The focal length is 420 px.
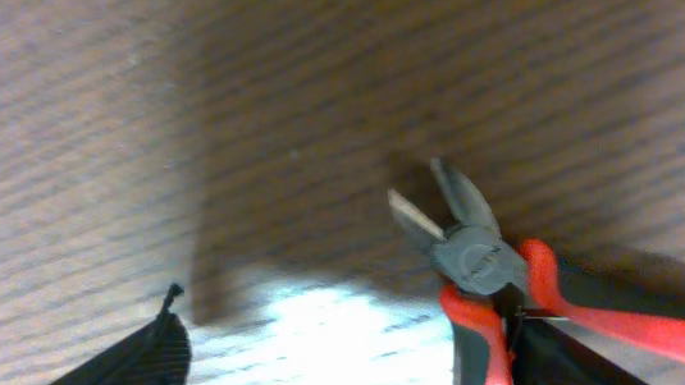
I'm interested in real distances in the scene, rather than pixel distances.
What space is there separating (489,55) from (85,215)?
100 millimetres

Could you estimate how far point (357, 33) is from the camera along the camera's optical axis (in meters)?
0.084

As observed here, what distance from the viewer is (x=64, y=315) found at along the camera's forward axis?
0.109 meters

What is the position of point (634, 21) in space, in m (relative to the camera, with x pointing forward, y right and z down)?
(0.078, 0.055, -0.033)

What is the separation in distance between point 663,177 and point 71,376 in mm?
116

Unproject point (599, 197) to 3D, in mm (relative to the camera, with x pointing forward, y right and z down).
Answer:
(87, 54, 1)

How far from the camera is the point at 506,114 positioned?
0.085 m

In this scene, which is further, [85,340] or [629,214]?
[85,340]

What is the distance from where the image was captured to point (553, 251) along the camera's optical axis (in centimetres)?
9.1

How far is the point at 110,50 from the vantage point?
3.55 inches

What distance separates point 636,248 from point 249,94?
3.55 inches

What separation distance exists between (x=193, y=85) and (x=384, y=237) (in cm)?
5.4

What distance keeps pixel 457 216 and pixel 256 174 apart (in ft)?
0.149

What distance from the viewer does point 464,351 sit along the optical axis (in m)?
0.090

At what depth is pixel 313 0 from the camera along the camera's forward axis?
0.084m

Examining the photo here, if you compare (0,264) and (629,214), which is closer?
(629,214)

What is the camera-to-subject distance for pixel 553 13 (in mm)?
79

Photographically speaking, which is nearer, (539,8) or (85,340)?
(539,8)

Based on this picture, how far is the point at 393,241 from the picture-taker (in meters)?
0.094

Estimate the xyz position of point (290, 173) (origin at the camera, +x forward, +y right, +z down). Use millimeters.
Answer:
(93, -12, -4)

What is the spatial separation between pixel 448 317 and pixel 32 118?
0.105 metres
